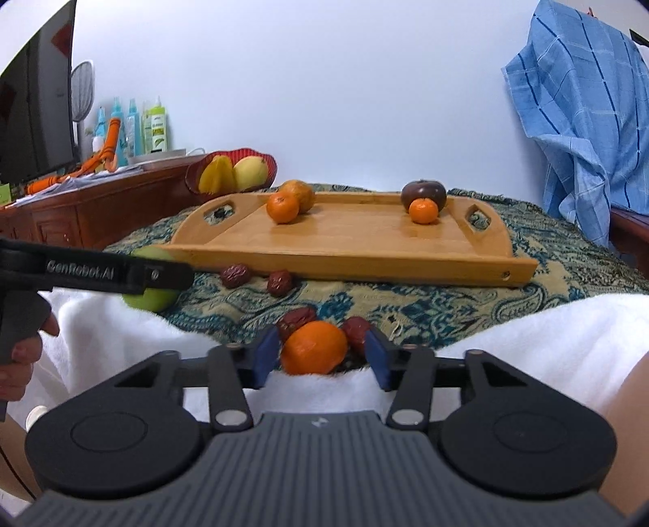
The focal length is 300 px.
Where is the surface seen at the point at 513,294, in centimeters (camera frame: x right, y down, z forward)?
(16.5, 3.0, 22.2)

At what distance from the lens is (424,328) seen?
0.671 feet

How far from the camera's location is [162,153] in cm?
64.1

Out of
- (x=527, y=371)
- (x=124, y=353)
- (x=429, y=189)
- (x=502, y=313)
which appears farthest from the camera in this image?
(x=429, y=189)

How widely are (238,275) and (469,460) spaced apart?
23.7 cm

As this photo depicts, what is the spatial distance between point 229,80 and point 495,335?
0.951 meters

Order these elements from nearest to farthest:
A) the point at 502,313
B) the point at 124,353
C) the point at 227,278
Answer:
1. the point at 124,353
2. the point at 502,313
3. the point at 227,278

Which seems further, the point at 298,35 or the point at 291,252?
the point at 298,35

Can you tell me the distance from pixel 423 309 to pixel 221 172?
1.669 feet

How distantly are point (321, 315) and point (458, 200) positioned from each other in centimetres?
30.9

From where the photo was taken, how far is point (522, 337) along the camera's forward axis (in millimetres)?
154

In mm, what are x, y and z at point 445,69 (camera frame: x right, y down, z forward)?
(338, -518, 661)

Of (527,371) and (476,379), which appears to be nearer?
(476,379)

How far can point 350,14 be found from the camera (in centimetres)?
64.9

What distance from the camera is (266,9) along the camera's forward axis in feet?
2.219

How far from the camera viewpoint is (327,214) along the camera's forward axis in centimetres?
42.4

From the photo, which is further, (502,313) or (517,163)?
(517,163)

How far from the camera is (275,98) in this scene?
0.787m

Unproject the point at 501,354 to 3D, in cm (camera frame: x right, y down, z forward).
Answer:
(10.4, 5.5, 14.7)

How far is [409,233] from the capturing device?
340 millimetres

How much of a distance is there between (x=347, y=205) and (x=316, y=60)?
542 mm

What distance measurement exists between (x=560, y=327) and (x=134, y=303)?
12.77 inches

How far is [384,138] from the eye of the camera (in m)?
0.773
